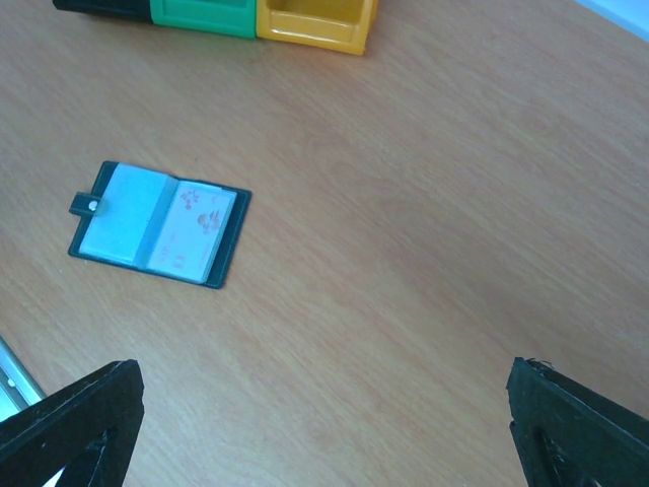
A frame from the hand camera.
the navy-blue bifold card holder near 152,222 z-depth ... 38.3 cm.
approx. length of the navy-blue bifold card holder near 152,222 ... 16.6 cm.
the navy-blue bifold card holder near 152,222 aperture needed ... 9.9 cm.
the white VIP credit card near 186,248 longest visible dimension ... 9.7 cm.
